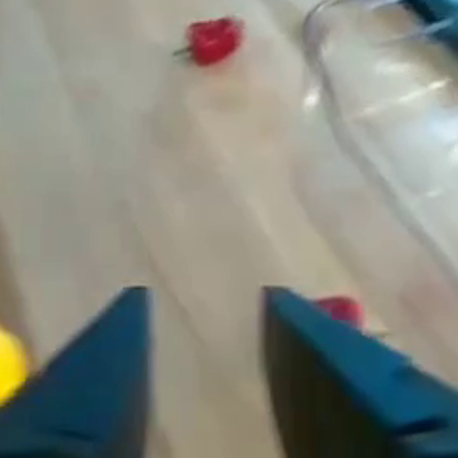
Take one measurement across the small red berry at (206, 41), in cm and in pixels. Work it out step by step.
Actual size ≈ 3.6 cm
Edges: (186, 41), (240, 41)
Apparent size = 240 - 186 = 54 px
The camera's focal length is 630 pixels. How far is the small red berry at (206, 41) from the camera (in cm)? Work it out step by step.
Distance = focal length × actual size / apparent size = 630 × 3.6 / 54 = 42.0 cm
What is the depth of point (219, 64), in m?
0.429
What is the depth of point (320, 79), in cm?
41.7
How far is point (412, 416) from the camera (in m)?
0.063
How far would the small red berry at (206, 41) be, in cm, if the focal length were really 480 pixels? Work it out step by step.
Distance = focal length × actual size / apparent size = 480 × 3.6 / 54 = 32.0 cm
